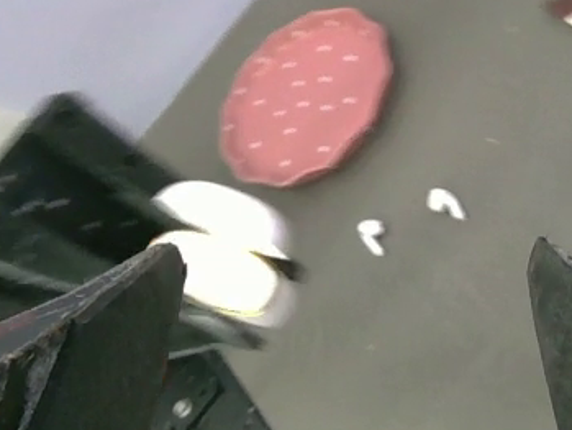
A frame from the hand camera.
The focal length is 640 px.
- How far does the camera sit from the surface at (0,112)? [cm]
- Around 28.4 centimetres.
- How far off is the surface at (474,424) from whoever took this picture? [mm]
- Around 418 millimetres.
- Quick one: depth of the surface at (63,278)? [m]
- Around 0.256 metres.
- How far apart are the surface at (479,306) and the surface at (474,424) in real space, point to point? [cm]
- Around 7.9 centimetres.
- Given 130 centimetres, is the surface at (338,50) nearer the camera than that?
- Yes.
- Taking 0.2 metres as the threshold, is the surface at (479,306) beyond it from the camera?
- Yes.
